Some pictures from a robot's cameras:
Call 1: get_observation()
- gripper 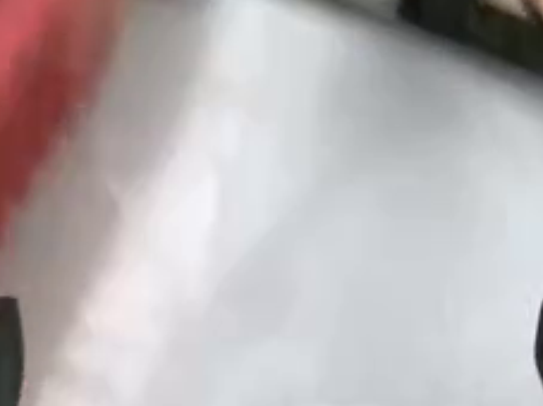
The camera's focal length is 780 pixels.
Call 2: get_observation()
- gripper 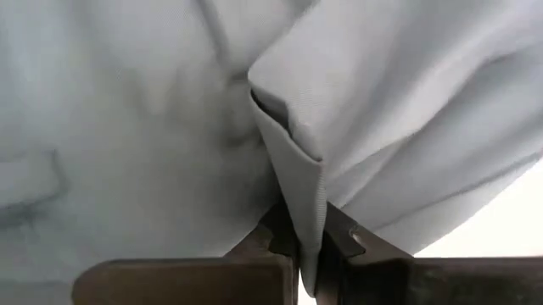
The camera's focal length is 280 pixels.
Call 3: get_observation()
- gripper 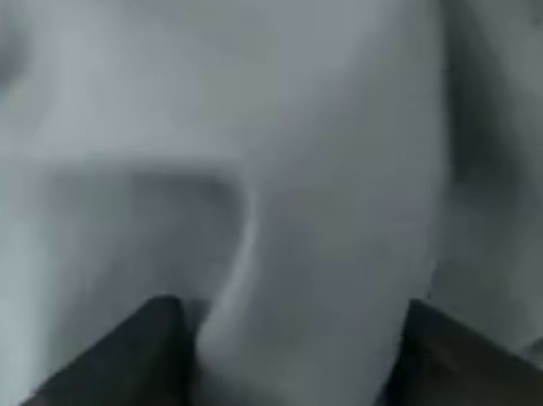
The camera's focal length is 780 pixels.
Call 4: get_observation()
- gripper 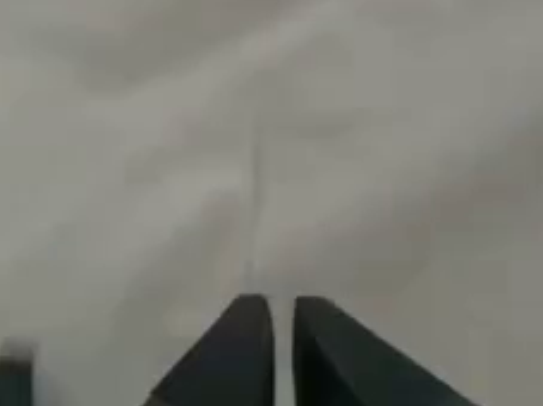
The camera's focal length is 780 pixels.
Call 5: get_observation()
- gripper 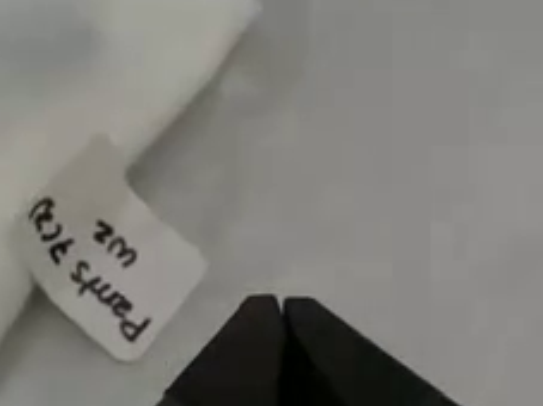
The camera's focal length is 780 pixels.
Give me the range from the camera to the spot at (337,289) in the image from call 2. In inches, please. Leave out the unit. 2.5
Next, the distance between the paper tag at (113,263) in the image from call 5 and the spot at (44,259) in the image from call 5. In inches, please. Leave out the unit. 0.7
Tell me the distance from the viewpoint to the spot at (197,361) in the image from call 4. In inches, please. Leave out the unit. 3.3
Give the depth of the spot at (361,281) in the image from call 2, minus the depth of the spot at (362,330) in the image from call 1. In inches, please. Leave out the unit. -17.0
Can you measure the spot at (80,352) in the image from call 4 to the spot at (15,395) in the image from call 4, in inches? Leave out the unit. 0.8
